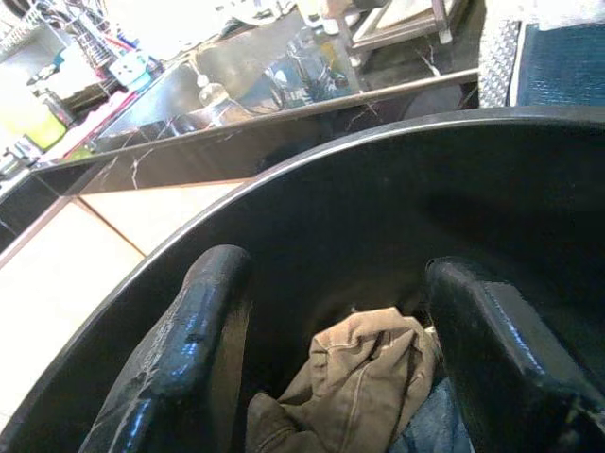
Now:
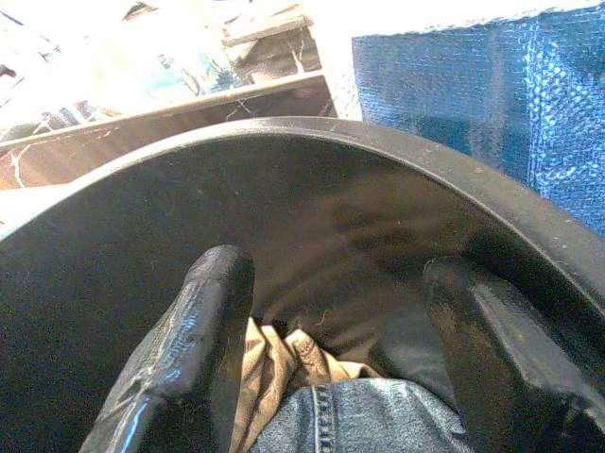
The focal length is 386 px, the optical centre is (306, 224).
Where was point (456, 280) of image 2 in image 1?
on the gripper
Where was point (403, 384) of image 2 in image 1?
hidden
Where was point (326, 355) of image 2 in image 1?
hidden
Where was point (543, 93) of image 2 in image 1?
out of view
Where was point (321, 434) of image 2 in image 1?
hidden
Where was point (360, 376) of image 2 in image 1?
hidden
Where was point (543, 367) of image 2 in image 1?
on the gripper
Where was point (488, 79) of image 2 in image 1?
out of view
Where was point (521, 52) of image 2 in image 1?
out of view
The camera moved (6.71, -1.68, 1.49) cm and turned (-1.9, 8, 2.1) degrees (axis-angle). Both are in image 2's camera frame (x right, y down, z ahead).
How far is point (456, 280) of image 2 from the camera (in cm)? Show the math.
In image 1: it moves with the camera, so can't triangulate
Depth ≈ 8.8 cm
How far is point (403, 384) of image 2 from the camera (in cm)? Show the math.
In image 1: hidden, so can't triangulate
Depth ≈ 27.3 cm
